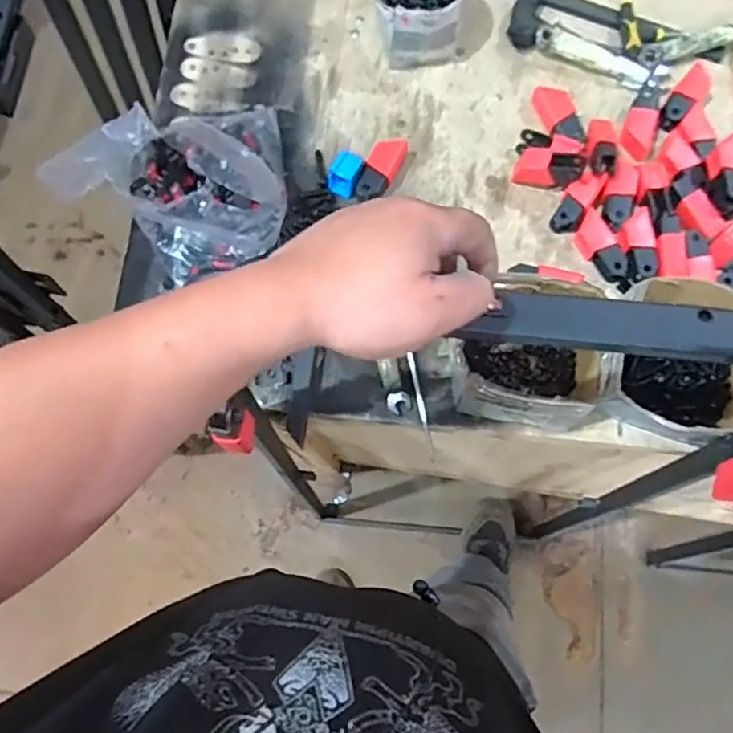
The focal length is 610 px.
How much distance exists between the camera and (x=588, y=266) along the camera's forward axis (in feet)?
2.375

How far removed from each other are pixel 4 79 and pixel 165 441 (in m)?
0.322

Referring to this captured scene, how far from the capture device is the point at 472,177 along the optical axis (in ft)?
2.525

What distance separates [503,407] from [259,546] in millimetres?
945

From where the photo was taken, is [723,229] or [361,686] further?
[723,229]

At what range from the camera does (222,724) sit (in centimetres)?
25.9

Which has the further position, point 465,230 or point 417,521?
point 417,521

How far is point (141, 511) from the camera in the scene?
1.446m

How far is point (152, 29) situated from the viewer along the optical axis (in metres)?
0.875

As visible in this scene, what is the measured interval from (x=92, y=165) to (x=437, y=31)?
0.425 metres

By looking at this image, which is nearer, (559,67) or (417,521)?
(559,67)

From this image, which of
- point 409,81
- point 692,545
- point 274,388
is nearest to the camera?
point 274,388

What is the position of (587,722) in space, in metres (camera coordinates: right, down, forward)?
(0.492, 0.793, 1.296)

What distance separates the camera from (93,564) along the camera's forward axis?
55.03 inches

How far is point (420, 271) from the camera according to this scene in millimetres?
306

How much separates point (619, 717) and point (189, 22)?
1.528 meters

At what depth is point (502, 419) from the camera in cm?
64.6

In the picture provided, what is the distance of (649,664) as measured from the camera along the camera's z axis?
130.1cm

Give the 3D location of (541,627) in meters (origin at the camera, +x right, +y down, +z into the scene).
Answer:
(0.395, 0.589, 1.329)

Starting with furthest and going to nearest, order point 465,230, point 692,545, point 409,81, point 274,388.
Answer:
1. point 692,545
2. point 409,81
3. point 274,388
4. point 465,230

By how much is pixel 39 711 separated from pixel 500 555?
3.734 feet

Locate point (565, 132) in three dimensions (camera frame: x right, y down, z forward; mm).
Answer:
(247, -287, 764)

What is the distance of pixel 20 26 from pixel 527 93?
22.61 inches
